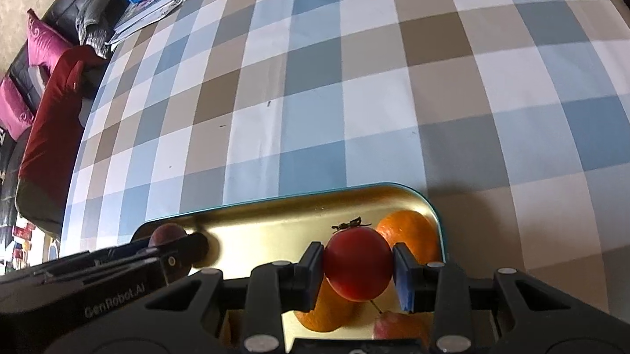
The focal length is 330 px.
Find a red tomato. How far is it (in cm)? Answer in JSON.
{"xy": [357, 261], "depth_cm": 12.8}
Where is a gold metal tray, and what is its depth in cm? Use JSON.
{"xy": [247, 235], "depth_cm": 27.5}
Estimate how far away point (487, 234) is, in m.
0.22
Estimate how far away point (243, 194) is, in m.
0.30
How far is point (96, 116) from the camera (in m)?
0.47
